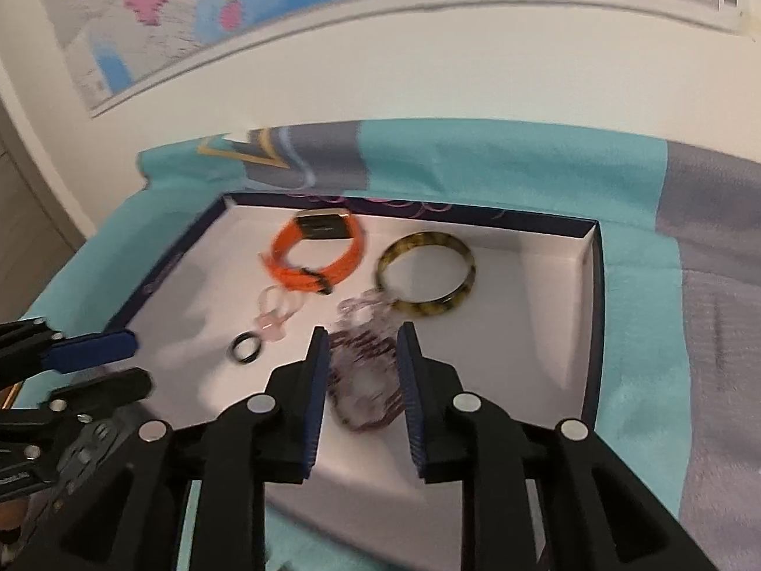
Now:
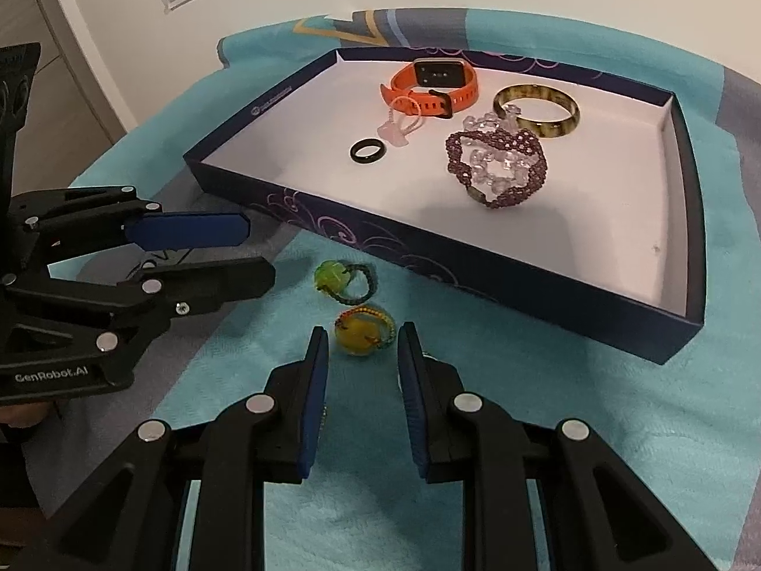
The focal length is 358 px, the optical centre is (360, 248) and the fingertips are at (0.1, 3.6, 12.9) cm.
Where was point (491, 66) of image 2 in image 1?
[378, 213]
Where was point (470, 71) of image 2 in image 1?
[354, 222]
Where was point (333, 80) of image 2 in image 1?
[223, 233]
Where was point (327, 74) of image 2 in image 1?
[216, 227]
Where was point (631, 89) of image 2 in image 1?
[542, 224]
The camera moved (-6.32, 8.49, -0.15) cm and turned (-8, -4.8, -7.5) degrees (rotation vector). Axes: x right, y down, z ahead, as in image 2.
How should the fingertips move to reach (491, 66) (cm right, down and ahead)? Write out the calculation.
In image 1: (378, 213)
Lens distortion: too large to triangulate
Depth ≈ 23.5 cm
Right of the camera ≈ 10.0 cm
Down from the camera ≈ -13.9 cm
Offset = (right, down, depth) - fingertips = (10.0, -13.9, 23.5) - (0.1, 3.6, 12.9) = (9.9, -17.5, 10.6) cm
Would closing now pinch that exact spot? no
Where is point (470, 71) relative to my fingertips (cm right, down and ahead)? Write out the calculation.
In image 1: (354, 222)
Lens distortion: too large to triangulate
Depth ≈ 23.5 cm
Right of the camera ≈ 8.1 cm
Down from the camera ≈ -13.2 cm
Offset = (right, down, depth) - fingertips = (8.1, -13.2, 23.5) - (0.1, 3.6, 12.9) = (8.0, -16.8, 10.6) cm
Would closing now pinch that exact spot? no
